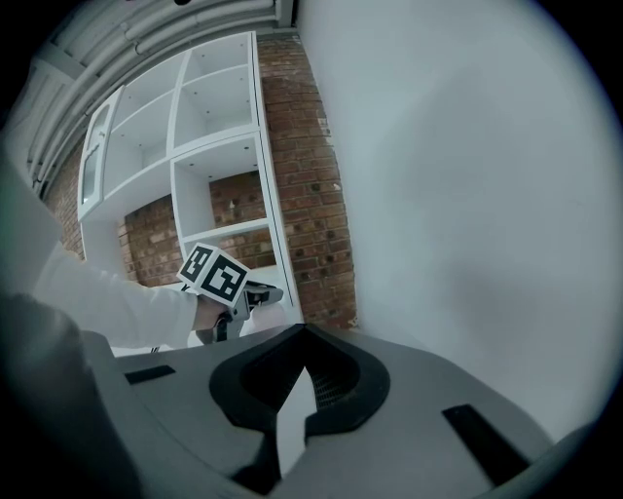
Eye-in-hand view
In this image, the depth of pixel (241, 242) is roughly 0.646 m.
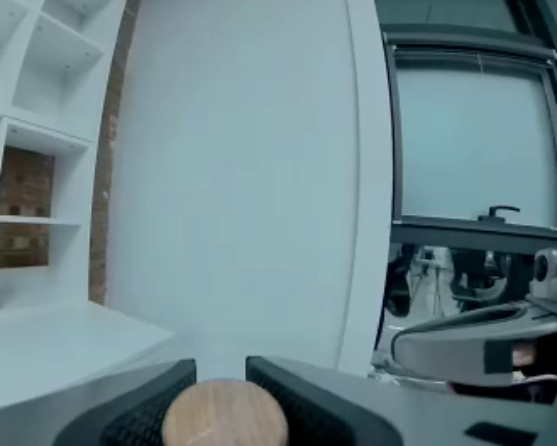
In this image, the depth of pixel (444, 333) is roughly 0.138 m.
